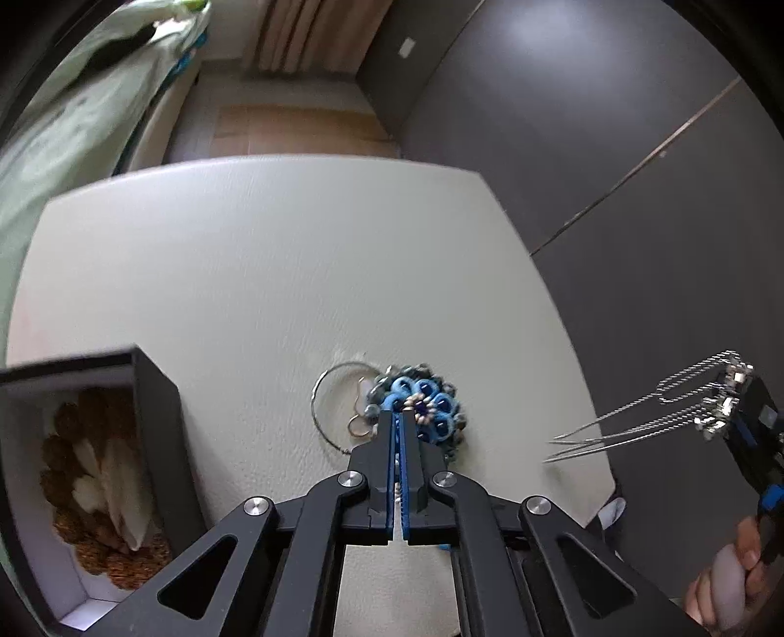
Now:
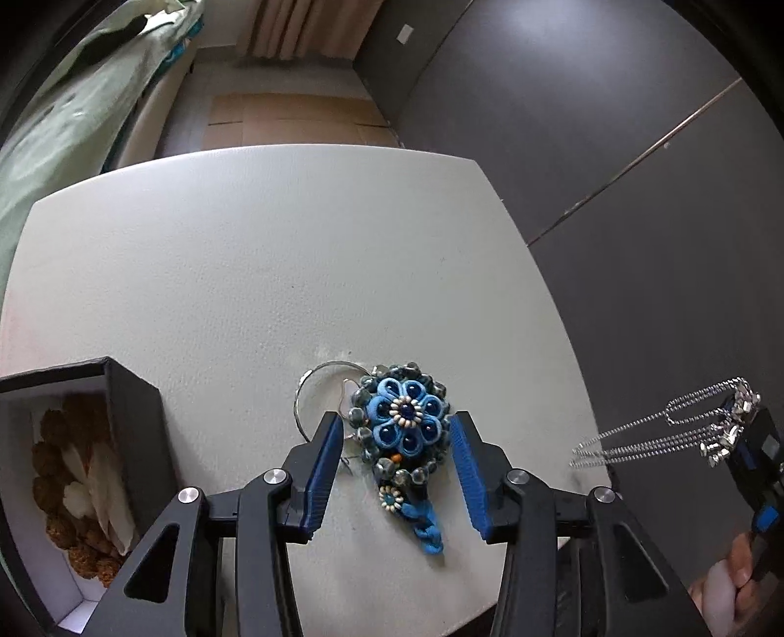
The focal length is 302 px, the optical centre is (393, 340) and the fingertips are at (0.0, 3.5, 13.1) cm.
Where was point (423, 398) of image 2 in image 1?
[435, 396]
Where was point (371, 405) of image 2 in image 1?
[386, 402]
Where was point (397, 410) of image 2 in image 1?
[410, 407]
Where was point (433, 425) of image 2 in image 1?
[445, 421]
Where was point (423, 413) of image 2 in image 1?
[435, 410]
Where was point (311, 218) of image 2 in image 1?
[321, 228]
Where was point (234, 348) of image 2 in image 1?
[251, 348]
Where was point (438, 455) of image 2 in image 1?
[450, 452]
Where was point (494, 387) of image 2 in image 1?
[501, 388]
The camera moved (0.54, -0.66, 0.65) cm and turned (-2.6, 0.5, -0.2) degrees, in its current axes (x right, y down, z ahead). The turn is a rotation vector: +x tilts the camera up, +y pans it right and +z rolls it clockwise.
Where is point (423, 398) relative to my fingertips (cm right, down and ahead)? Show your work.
Same point in image 1: (435, 396)
Lens distortion: small
Corrected for the turn = (435, 396) rotated by (2.6, -0.5, 0.2) degrees = (432, 382)
Disparity in y = 382 - 398 = -16 px
Pixels from centre = 382 - 340 = 42 px
Depth = (focal length · move down - pixels from centre · move ahead) / disparity = (302 · (-0.66) - 42 · 0.65) / (-16) = (-199.32 - 27.3) / (-16) = -226.62 / (-16) = 14.2 cm
Right of the camera = (x - centre x) · depth / focal length = (423 - 393) · 14.2 / 302 = 1.4 cm
Down from the camera = (y - centre y) · depth / focal length = (398 - 340) · 14.2 / 302 = 2.7 cm
Offset = (right, down, depth) - fingertips = (1.4, 2.7, 14.2) - (0.0, 3.5, 13.1) = (1.4, -0.8, 1.1) cm
Would closing now pinch that exact spot? maybe
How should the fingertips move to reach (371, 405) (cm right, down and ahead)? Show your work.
Same point in image 1: (386, 402)
Lens distortion: small
Corrected for the turn = (386, 402) rotated by (2.6, -0.5, 0.2) degrees = (383, 388)
Disparity in y = 388 - 405 = -17 px
Pixels from centre = 388 - 340 = 48 px
Depth = (focal length · move down - pixels from centre · move ahead) / disparity = (302 · (-0.66) - 48 · 0.65) / (-17) = (-199.32 - 31.2) / (-17) = -230.52 / (-17) = 13.6 cm
Right of the camera = (x - centre x) · depth / focal length = (371 - 393) · 13.6 / 302 = -1.0 cm
Down from the camera = (y - centre y) · depth / focal length = (405 - 340) · 13.6 / 302 = 2.9 cm
Offset = (right, down, depth) - fingertips = (-1.0, 2.9, 13.6) - (0.0, 3.5, 13.1) = (-1.0, -0.6, 0.5) cm
Would closing now pinch that exact spot? maybe
